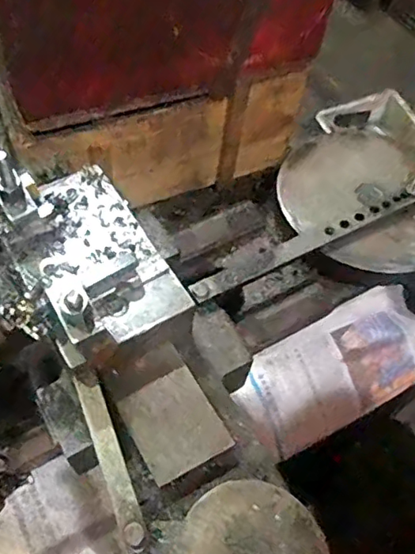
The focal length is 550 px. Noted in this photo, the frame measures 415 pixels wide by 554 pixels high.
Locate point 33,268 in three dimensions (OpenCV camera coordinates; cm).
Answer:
(-14.6, -0.7, 45.1)

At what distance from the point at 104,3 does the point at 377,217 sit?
0.32m

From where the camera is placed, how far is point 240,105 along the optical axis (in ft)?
2.19

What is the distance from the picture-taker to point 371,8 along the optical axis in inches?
99.01

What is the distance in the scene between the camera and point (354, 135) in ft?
2.12

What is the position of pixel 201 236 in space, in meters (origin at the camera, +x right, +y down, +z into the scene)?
(-0.007, -0.042, 0.576)

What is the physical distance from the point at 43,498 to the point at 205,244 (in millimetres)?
299

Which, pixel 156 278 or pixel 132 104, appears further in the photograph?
pixel 132 104

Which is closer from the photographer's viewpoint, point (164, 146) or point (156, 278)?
point (156, 278)

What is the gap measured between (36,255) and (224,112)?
0.32 meters

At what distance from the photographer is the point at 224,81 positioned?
622 mm

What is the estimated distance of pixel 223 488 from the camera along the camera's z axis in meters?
0.40

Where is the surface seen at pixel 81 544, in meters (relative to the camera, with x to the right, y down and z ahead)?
(-0.124, 0.263, 0.527)

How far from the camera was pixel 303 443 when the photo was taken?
61.1cm

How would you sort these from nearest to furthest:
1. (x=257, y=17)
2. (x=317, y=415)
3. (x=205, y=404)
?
1. (x=205, y=404)
2. (x=257, y=17)
3. (x=317, y=415)

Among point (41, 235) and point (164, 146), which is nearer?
point (41, 235)

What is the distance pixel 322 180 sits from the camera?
0.60 metres

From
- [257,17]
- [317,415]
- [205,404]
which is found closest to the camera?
[205,404]

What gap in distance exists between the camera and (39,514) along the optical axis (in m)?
0.51

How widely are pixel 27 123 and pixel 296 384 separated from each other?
39.6 cm

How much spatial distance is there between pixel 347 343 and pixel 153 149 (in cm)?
31.6

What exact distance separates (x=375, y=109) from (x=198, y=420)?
0.60 metres

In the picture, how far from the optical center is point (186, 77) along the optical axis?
600 millimetres
